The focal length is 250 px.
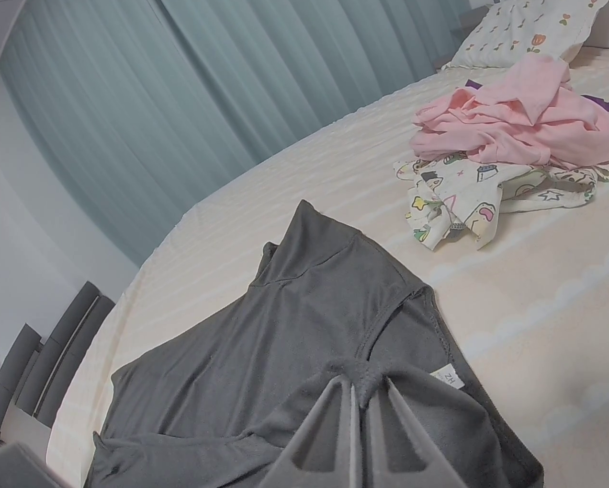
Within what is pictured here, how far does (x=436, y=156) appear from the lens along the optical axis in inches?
12.06

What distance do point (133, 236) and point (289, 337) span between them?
2.42 metres

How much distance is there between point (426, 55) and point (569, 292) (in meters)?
1.64

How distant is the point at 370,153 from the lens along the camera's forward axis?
0.54 metres

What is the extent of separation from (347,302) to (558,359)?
191 millimetres

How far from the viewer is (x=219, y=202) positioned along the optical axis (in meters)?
1.09

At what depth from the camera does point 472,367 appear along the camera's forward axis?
140 mm

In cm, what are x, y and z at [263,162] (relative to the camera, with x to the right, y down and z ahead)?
(-21.4, -40.8, 124.3)

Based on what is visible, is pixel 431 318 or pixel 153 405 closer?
pixel 431 318

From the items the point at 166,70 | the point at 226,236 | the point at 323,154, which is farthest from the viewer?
the point at 166,70

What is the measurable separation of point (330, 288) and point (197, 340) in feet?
0.77

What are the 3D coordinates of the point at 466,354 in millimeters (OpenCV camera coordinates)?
(117, 84, 149)

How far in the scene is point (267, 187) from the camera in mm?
815

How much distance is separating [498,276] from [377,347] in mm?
124

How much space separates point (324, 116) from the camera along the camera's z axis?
4.637 feet

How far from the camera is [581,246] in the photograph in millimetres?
133

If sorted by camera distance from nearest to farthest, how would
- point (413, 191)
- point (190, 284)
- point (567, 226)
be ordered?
point (567, 226), point (413, 191), point (190, 284)

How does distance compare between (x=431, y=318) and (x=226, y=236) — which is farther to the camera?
(x=226, y=236)

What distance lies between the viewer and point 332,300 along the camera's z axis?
26.3 centimetres

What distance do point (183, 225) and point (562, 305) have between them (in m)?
1.39

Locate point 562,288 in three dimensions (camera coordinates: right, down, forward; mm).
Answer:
(198, 35, 127)

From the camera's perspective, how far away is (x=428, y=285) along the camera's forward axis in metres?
0.20
